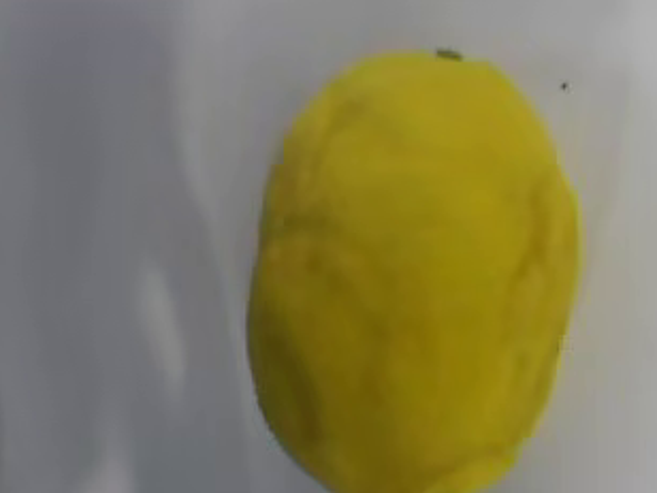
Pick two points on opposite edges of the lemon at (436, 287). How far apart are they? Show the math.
Real size ≈ 4.9 cm
Edges: (256, 260), (574, 308)
Size in pixels = √((574 − 256)² + (308 − 260)²) = 322 px
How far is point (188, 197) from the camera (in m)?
0.192
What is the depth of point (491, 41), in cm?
17.4
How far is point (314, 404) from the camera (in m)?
0.147
